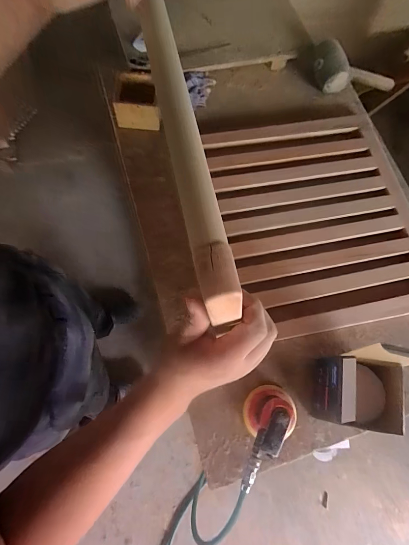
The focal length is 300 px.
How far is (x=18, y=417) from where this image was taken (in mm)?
320

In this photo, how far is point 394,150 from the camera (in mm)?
1664

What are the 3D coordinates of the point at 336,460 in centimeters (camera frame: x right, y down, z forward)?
(56.3, 79.9, 125.3)

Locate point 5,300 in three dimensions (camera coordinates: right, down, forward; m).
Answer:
(-0.209, 0.030, 0.323)

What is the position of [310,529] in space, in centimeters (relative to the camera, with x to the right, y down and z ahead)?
(40.3, 97.6, 111.2)

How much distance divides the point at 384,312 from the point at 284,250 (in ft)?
0.939

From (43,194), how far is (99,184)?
0.263 metres

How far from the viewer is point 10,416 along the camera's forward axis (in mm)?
308

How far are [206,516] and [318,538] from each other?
424 mm

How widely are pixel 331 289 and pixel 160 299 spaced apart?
1.385 feet

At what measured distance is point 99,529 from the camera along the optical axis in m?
1.116

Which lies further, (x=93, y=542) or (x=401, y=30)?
(x=401, y=30)

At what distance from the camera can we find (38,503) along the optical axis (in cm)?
27.8

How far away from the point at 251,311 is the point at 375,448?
1419 mm

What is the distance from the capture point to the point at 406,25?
1557 millimetres

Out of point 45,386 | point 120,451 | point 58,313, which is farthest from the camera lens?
point 58,313

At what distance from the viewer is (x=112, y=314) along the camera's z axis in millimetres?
1279

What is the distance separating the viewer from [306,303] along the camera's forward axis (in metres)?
0.731

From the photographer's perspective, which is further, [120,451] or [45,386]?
[45,386]

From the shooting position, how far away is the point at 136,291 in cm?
146.7

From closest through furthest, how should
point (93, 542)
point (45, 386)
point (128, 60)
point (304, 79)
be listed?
point (45, 386)
point (128, 60)
point (304, 79)
point (93, 542)

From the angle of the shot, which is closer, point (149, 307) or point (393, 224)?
point (393, 224)

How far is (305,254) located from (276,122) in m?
0.403
